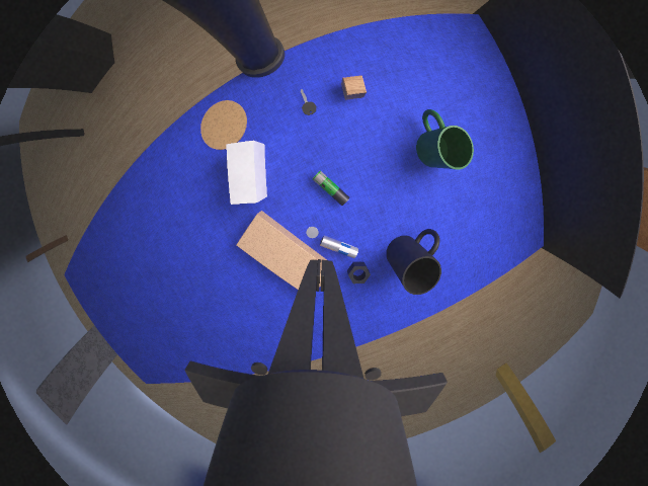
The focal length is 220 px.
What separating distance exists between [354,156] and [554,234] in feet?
1.94

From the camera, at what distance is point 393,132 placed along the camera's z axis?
344mm

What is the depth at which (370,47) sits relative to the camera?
0.933 feet

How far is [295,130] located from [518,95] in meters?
0.54

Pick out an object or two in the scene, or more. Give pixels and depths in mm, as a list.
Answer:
- battery [331,187]: 361 mm
- block [246,172]: 309 mm
- mug [421,269]: 387 mm
- coin [312,232]: 408 mm
- nut [360,276]: 434 mm
- key [308,105]: 327 mm

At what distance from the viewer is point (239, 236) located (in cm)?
41.2

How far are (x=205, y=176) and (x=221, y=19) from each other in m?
0.30

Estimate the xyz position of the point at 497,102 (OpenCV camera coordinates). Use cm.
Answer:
(38.3, -30.9, 30.4)

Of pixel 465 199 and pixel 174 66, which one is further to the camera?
pixel 174 66

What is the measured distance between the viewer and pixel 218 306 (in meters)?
0.47

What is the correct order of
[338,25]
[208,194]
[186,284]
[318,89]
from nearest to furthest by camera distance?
[318,89] < [208,194] < [186,284] < [338,25]

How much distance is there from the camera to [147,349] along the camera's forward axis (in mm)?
563

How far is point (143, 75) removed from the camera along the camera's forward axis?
35.31 inches

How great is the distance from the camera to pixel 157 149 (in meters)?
0.34

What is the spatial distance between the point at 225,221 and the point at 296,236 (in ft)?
0.48

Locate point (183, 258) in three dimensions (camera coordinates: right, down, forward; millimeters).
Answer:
(-320, 36, 430)

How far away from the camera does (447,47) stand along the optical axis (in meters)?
0.27

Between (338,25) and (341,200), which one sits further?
(338,25)
